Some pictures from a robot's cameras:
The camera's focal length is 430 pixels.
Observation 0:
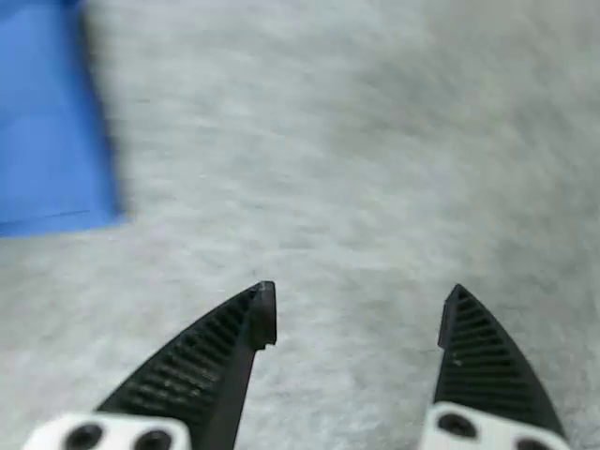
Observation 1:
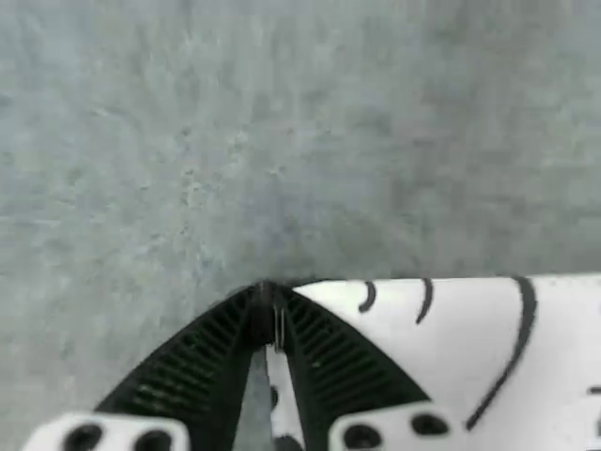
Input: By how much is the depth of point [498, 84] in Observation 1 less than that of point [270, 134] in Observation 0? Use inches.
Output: 1.7 inches
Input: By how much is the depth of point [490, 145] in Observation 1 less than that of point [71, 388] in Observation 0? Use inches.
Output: 3.3 inches
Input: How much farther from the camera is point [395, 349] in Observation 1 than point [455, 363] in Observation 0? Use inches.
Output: 1.2 inches
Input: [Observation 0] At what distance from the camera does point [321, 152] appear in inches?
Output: 7.0 inches
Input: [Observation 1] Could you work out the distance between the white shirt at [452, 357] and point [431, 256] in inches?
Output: 1.2 inches
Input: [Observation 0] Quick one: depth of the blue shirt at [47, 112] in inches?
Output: 6.7 inches
